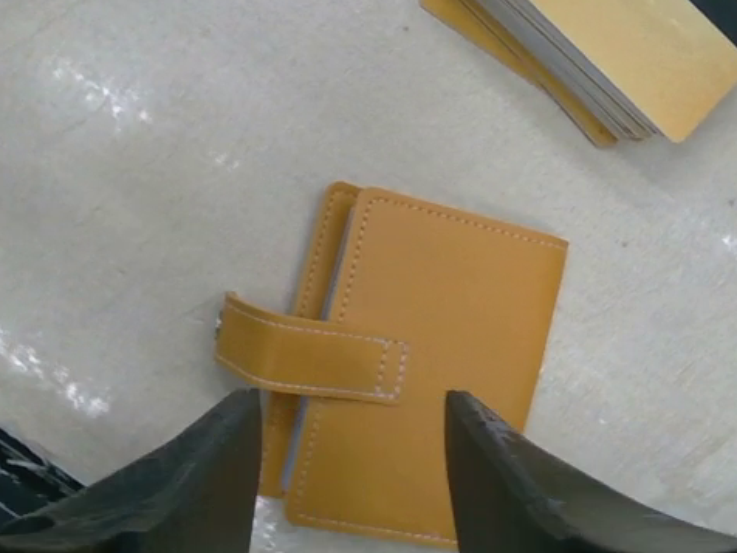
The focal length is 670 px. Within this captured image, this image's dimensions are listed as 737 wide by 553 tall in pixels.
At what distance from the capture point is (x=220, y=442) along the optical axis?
113 mm

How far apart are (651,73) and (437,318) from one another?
0.321 feet

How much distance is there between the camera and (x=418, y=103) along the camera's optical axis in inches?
8.99

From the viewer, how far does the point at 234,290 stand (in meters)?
0.221

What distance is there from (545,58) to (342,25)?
68 mm

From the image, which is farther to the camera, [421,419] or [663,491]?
[663,491]

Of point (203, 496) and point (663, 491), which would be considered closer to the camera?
point (203, 496)

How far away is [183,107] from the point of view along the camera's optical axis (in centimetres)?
22.2

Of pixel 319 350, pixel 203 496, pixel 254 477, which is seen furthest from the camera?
pixel 319 350

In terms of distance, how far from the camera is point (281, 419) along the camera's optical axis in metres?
0.212

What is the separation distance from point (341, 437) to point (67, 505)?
0.128 meters

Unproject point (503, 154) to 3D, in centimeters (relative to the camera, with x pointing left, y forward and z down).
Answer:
(-4.6, 23.0, -4.1)

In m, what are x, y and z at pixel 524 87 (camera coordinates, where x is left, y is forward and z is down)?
(-0.053, 0.232, -0.064)

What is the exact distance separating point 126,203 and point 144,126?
0.086ft

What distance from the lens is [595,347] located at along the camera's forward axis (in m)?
0.230

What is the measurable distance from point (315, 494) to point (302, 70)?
137mm

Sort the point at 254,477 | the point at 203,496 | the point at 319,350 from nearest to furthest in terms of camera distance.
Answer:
the point at 203,496
the point at 254,477
the point at 319,350

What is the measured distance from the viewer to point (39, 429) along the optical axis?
21.4 centimetres

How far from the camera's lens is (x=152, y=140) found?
0.221m

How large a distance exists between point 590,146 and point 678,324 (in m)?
0.069

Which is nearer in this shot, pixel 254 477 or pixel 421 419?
pixel 254 477

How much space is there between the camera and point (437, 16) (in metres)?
0.230

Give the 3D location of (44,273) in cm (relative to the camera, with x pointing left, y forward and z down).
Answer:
(10.5, 21.6, -0.1)
